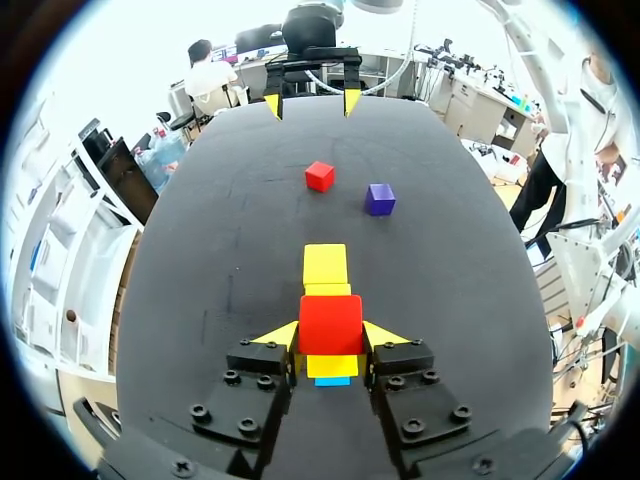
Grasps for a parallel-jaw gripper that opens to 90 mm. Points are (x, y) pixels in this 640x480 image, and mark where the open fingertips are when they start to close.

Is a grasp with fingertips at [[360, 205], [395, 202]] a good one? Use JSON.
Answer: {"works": true}

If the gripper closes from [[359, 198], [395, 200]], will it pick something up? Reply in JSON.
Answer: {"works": true}

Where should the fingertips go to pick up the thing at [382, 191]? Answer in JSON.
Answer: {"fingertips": [[362, 197], [396, 210]]}

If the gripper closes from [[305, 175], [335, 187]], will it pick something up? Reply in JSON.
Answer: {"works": true}

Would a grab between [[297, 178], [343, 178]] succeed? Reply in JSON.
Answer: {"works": true}

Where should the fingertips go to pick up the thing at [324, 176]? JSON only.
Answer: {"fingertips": [[305, 194], [335, 170]]}

